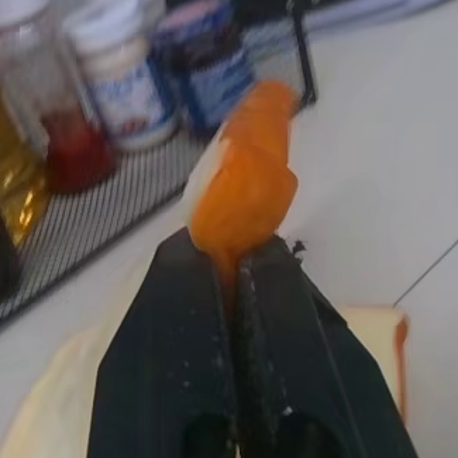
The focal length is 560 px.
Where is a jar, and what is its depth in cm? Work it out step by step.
Location: (104, 31)
Opposite edges: (96, 1), (145, 147)
Size in pixels = √((145 - 96)² + (147 - 1)²) = 154 px
True size ≈ 10.7 cm
Distance from the camera = focal length × true size / size in pixels = 560 × 10.7 / 154 = 38.9 cm
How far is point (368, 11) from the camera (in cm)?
46.0
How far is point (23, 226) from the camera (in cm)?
35.4
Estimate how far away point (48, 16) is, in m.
0.342
